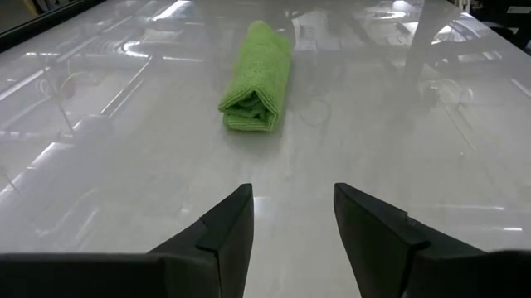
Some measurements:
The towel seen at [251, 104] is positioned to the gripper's left.
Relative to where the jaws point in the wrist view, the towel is 1.2 centimeters up.
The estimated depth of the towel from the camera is 24.4 centimeters.
